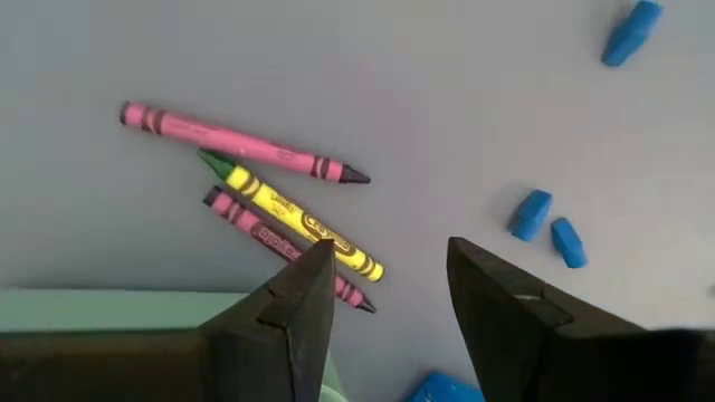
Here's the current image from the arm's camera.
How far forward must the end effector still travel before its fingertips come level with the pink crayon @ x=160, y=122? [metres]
0.031m

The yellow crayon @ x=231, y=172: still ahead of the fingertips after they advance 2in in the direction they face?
no

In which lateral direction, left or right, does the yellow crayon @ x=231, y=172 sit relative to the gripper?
left

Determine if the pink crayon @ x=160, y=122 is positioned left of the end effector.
yes

